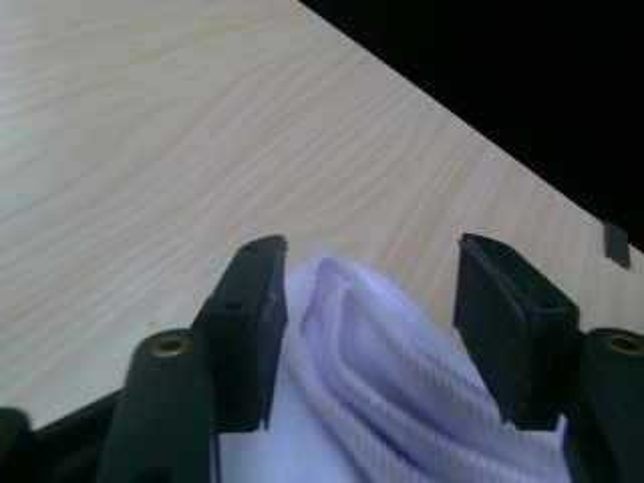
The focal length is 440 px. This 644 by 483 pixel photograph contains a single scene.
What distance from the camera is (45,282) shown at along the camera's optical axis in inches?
6.78

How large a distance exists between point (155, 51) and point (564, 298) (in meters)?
0.28

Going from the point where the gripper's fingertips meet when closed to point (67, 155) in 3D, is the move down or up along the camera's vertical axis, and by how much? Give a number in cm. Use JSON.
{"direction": "up", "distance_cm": 4.8}

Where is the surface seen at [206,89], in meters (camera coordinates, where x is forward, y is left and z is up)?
(0.274, 0.072, 0.095)

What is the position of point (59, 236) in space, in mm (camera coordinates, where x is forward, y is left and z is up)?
(185, 110, 2)

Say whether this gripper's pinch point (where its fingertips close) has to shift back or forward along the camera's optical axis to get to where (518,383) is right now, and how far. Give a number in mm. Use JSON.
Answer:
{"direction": "back", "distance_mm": 40}

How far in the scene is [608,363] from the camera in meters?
0.06

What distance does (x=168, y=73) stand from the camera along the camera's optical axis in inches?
10.65

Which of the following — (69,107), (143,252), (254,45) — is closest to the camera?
(143,252)

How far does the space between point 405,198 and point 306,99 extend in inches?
3.93

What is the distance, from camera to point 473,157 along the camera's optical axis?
1.112ft

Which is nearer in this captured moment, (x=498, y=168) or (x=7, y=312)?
(x=7, y=312)

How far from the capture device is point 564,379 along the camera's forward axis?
7.1 cm

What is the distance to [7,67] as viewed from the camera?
22.8 cm

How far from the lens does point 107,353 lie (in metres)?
0.17

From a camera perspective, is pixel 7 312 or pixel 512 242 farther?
pixel 512 242

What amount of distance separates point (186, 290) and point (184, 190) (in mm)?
58

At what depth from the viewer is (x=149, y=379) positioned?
2.37 inches

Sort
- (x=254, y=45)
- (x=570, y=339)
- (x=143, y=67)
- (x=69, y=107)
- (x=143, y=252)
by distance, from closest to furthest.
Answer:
(x=570, y=339), (x=143, y=252), (x=69, y=107), (x=143, y=67), (x=254, y=45)

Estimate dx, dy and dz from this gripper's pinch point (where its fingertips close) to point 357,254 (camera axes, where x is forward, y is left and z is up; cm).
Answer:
(12.6, -0.8, 0.0)

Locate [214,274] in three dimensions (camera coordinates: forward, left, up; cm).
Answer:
(20.1, 4.9, -1.5)

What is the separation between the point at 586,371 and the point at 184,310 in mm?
156

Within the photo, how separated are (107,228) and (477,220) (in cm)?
22.5

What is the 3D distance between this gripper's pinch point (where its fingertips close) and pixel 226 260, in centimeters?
11.0

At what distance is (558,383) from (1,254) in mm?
194

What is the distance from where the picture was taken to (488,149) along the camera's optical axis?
0.35 m

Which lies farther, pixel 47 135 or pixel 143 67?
pixel 143 67
